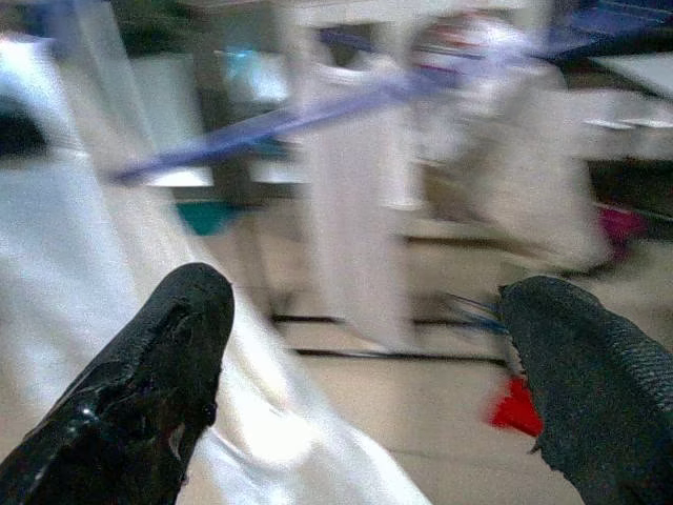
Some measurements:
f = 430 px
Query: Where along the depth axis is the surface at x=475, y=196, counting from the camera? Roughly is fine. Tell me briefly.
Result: Estimated at 885 mm.
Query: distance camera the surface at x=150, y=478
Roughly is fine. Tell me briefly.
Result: I'd say 64 mm.
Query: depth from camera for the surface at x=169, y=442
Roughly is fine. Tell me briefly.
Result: The depth is 68 mm.
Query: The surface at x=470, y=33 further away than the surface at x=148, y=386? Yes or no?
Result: yes
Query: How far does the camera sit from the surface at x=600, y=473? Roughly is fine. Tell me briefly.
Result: I'd estimate 69 mm.
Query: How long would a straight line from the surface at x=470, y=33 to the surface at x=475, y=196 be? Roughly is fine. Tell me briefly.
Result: Just about 311 mm.
